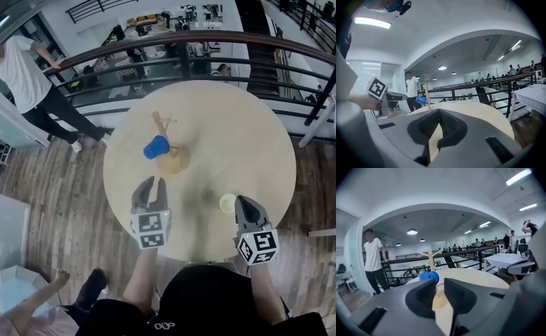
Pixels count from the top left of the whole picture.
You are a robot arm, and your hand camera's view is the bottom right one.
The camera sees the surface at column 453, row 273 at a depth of 631 mm.
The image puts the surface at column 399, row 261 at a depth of 900 mm.
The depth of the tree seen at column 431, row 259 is 279 mm.
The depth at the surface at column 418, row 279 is 564 mm.
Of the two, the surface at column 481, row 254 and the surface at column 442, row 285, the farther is the surface at column 481, row 254.
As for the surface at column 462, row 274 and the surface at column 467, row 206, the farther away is the surface at column 467, row 206.
